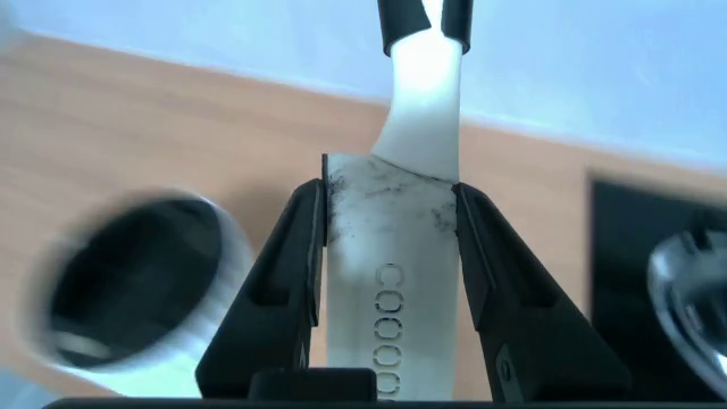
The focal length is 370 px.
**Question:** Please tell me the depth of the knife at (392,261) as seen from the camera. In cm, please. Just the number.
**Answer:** 11.9

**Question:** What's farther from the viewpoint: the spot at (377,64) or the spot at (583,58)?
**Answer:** spot at (377,64)

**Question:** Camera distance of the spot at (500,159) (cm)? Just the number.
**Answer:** 63.4

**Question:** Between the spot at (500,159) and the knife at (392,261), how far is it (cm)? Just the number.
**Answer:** 57.2

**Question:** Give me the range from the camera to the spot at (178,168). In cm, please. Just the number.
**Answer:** 66.0

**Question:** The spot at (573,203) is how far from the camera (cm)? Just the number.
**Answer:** 56.8

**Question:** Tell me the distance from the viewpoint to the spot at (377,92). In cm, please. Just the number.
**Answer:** 69.3

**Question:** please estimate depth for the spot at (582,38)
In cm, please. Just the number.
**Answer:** 50.4

